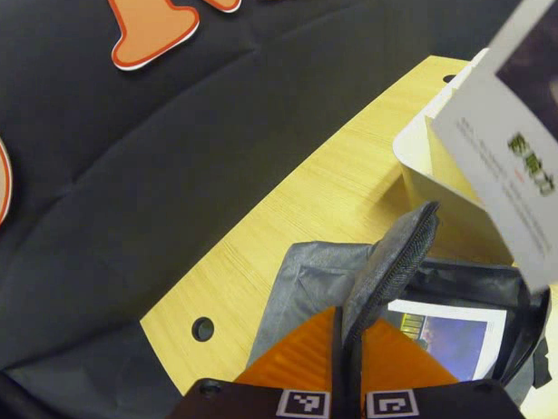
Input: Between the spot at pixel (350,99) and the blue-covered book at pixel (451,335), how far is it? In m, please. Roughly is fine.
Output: 0.57 metres.
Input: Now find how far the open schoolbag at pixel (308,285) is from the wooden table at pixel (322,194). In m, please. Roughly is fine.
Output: 0.22 metres.
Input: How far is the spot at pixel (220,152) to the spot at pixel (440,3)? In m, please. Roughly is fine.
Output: 0.74 metres.
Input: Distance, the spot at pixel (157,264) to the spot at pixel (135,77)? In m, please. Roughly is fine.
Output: 0.38 metres.
